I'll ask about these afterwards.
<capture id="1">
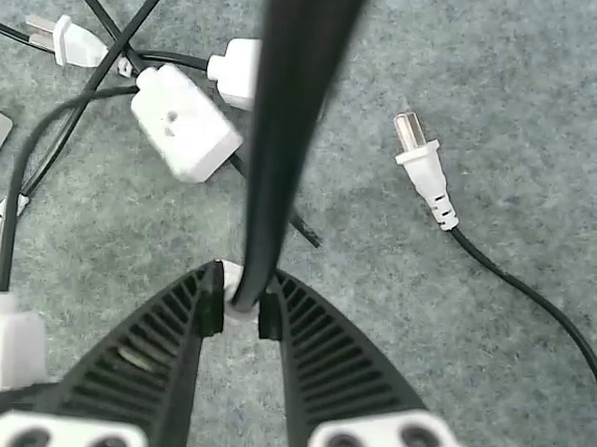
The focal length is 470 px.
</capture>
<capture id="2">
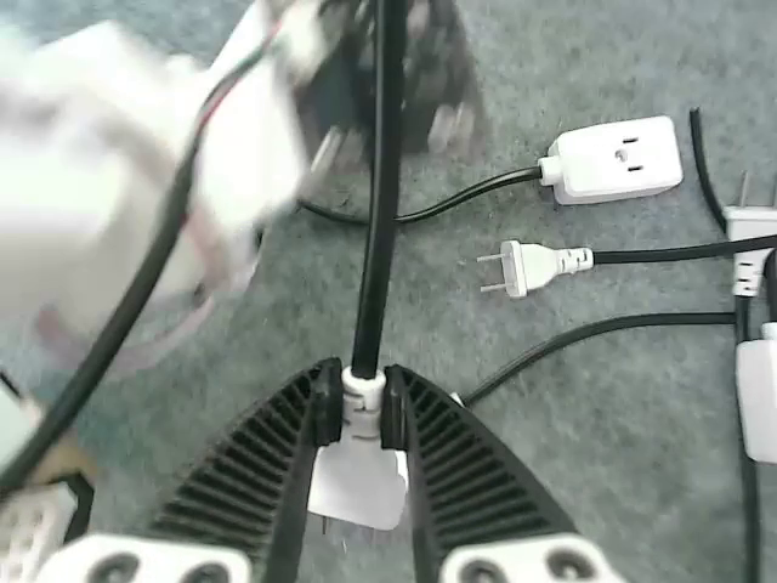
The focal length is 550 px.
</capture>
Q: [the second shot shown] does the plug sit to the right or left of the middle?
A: right
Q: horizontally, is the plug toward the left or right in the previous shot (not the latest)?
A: left
